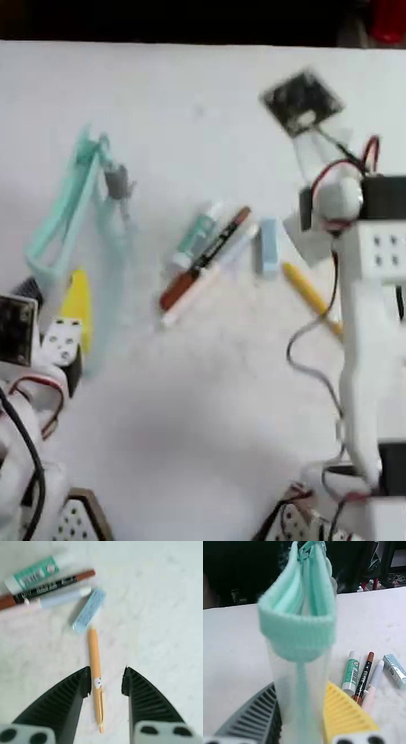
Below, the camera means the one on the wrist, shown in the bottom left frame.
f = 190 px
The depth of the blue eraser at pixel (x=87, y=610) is 22.6 cm.
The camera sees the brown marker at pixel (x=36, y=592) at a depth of 22.1 cm.
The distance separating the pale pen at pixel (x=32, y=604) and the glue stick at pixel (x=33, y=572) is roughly 3.6 cm.
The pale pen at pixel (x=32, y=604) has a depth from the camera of 22.8 cm.
